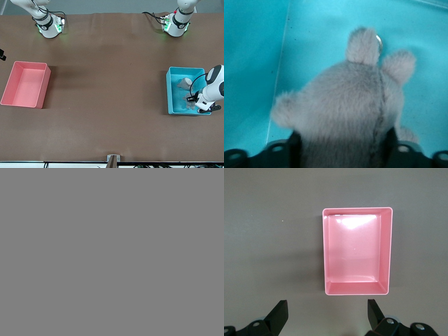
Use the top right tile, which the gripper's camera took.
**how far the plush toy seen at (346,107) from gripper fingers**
roughly 5 cm

